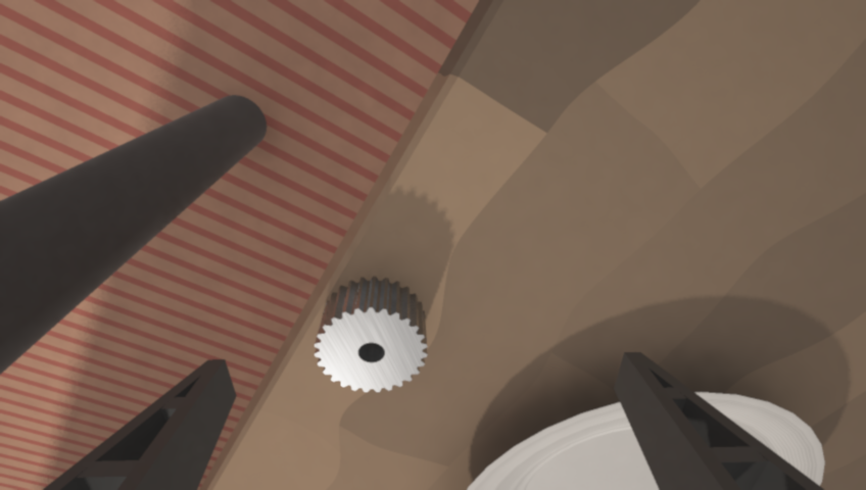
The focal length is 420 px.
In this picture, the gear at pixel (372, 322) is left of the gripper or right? Left, no doubt.
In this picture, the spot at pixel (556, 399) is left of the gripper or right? Right, no doubt.
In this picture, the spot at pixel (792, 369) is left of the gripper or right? Right, no doubt.
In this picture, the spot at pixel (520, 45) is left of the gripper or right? Right, no doubt.
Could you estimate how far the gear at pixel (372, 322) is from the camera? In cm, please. Approximately 13.1cm.
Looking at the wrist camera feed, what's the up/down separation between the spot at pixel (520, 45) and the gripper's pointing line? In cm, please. Target offset 7.0cm up.
